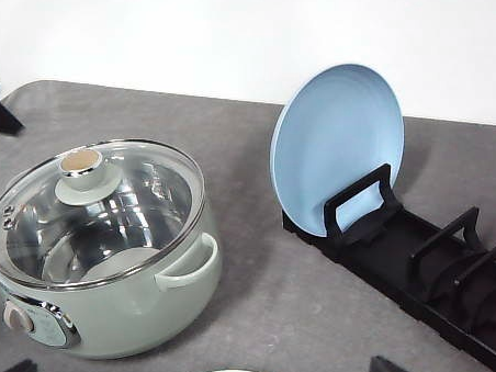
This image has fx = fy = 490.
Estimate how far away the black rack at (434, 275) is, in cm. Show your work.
True size ≈ 12.5 cm
Opposite edges: (411, 314), (476, 221)
Size in the image = √((476 - 411)² + (314 - 221)²) = 113 px
Distance from the camera = focal length × true size / size in the image = 490 × 12.5 / 113 = 54.2 cm
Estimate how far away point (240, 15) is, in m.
0.823
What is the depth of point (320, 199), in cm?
61.4
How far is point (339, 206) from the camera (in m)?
0.618
